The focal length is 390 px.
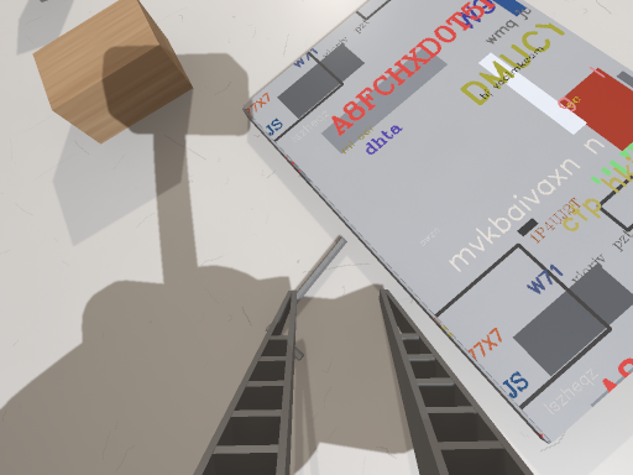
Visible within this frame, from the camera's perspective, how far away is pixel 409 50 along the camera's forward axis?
0.586 ft

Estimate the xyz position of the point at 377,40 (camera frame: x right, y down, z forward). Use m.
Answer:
(0.028, -0.092, 0.184)

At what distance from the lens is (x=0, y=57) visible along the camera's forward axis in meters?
0.246

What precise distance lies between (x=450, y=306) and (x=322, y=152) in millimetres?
83

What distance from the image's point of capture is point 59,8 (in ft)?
0.811

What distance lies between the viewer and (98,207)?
0.657 ft

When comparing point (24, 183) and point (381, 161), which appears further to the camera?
point (24, 183)

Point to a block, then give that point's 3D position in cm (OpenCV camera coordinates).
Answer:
[111,71], at (-9.4, -7.6, 18.0)

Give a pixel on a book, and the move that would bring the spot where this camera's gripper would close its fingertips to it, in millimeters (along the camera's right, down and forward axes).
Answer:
(480, 183), offset (56, -44, -2)

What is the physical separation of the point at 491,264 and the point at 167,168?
0.156 m

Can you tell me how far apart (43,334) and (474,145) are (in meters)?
0.212

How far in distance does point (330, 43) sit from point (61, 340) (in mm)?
189

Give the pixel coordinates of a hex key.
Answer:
(314, 278)

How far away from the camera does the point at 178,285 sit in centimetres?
18.0

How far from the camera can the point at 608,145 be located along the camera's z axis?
0.150 metres

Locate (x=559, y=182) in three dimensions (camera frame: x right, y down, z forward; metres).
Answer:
(0.093, -0.021, 0.150)

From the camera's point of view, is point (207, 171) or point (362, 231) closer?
point (362, 231)

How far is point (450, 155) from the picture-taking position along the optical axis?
0.530ft

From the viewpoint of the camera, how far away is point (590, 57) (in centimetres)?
16.1

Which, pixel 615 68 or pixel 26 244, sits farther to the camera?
pixel 26 244
